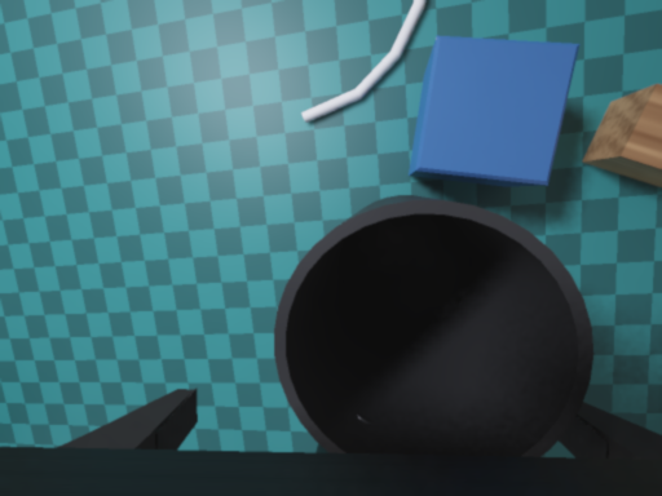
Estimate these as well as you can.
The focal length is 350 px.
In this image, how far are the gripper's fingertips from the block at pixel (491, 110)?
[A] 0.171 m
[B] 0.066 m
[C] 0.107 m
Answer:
[C] 0.107 m
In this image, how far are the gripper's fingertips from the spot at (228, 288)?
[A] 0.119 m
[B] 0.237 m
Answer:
[A] 0.119 m
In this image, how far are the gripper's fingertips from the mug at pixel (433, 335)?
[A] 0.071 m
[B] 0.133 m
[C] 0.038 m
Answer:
[A] 0.071 m
